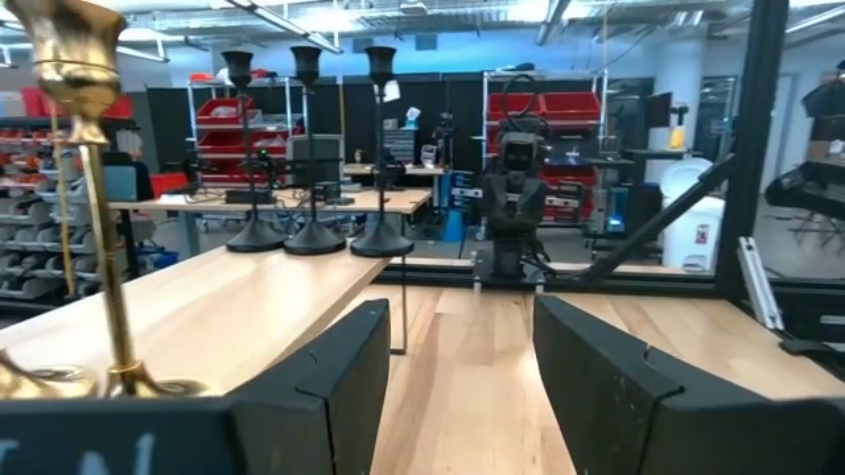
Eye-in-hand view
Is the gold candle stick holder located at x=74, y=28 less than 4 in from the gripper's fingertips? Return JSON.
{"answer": false}
